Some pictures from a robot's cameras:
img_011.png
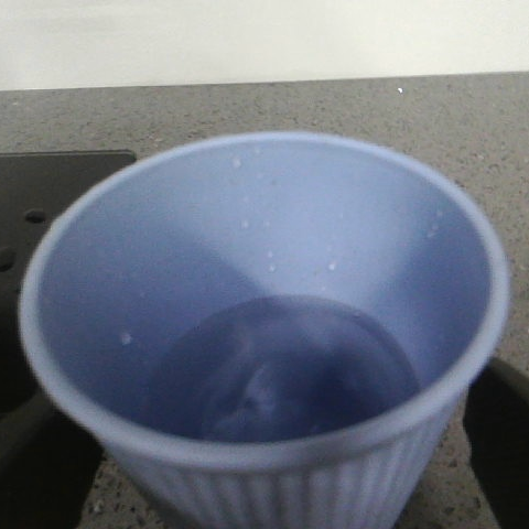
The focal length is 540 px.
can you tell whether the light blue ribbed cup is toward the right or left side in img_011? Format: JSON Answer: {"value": "left"}
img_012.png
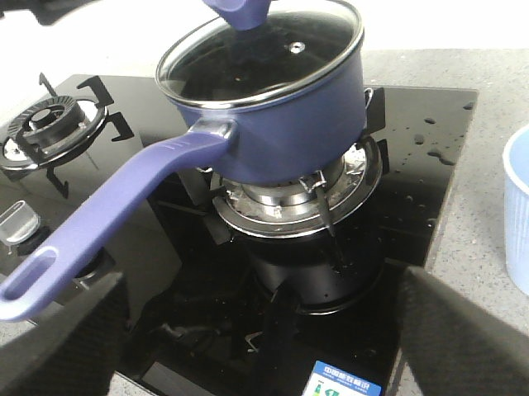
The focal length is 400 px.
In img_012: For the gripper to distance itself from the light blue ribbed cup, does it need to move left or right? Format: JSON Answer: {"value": "left"}
